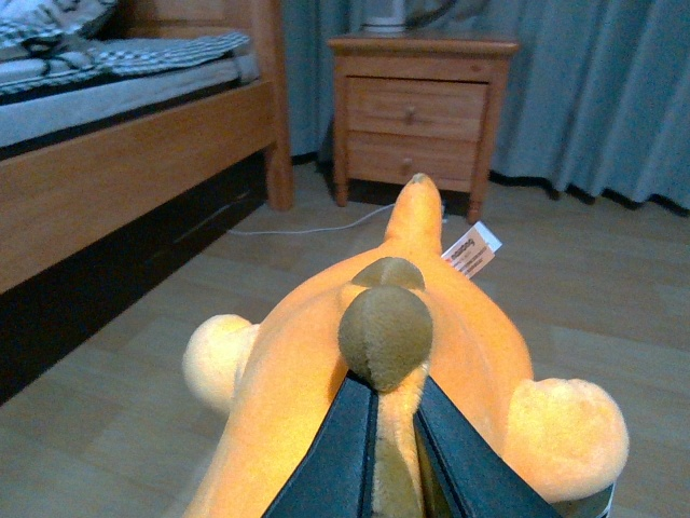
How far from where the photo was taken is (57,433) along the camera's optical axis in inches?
28.33

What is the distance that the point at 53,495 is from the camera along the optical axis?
2.072 ft

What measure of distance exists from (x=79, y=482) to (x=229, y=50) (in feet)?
3.191

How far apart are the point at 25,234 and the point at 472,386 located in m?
0.795

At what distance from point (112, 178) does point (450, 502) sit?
2.878 feet

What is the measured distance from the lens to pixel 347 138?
1.375 meters

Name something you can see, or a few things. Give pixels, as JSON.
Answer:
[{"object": "wood-plank floor", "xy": [605, 281]}, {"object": "small orange-yellow plush animal", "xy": [474, 355]}]

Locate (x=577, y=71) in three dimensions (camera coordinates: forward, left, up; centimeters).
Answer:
(133.6, -73.4, 60.2)

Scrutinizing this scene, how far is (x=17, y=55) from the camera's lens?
0.760m

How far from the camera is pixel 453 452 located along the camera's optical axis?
6.8cm

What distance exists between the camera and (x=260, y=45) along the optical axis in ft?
3.900

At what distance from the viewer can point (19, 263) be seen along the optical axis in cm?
67.4

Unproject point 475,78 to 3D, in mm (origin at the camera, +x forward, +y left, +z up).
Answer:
(1187, -366, 514)

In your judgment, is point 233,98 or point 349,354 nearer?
point 349,354

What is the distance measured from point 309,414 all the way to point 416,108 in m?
1.297

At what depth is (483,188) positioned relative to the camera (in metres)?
1.320

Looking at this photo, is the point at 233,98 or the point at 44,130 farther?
the point at 233,98

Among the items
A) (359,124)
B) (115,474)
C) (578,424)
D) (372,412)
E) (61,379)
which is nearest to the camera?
(372,412)
